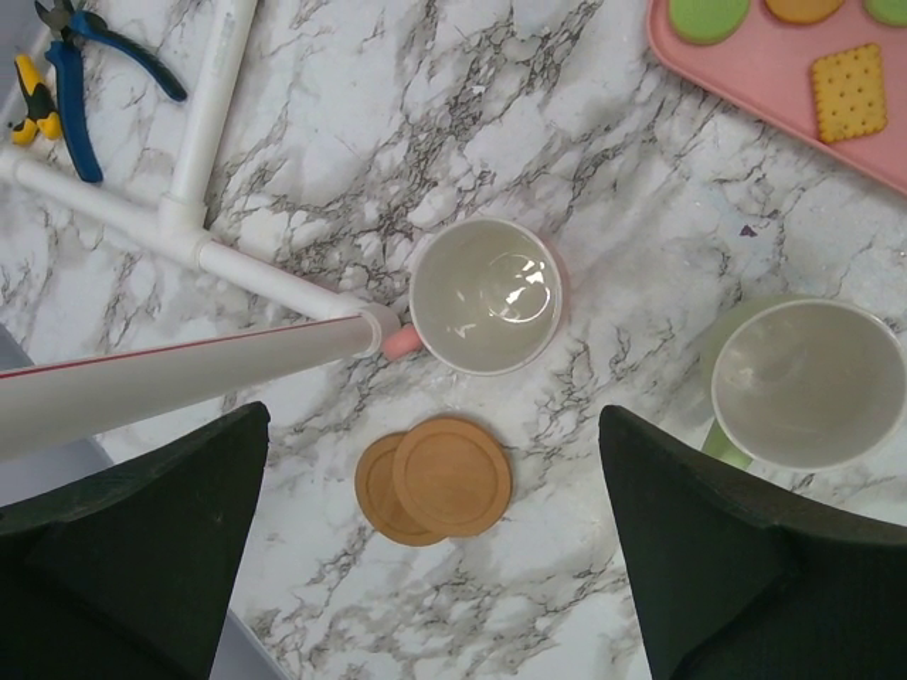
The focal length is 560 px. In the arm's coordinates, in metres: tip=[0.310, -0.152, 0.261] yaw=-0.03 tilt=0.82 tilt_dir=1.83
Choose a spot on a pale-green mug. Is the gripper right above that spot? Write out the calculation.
Pale-green mug: pixel (804, 374)
Going straight down, the gripper lands at: (525, 357)
Gap right in the image ≈ 0.152 m
Gap up in the image ≈ -0.015 m
Image right, in the arm's axes = (cos(yaw), sin(yaw)) = (cos(-0.03), sin(-0.03)) = (1.000, -0.030)
Image up, in the arm's axes = (-sin(yaw), cos(yaw)) = (0.030, 1.000)
Move = gap right × image right + gap up × image up = 0.152 × (1.000, -0.030) + (-0.015) × (0.030, 1.000) = (0.152, -0.020) m
New position = tip + move = (0.310, -0.152) + (0.152, -0.020) = (0.462, -0.172) m
Distance to move = √(0.152² + (-0.020)²) = 0.153 m
Lined up (within 0.02 m)? 0.153 ≥ 0.02, so no
